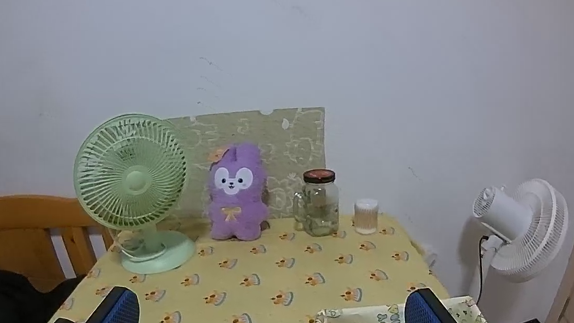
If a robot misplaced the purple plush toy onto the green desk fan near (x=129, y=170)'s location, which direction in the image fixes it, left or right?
Right
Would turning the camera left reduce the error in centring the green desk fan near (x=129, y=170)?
Yes
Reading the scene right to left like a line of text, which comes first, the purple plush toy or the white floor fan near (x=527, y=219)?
The white floor fan
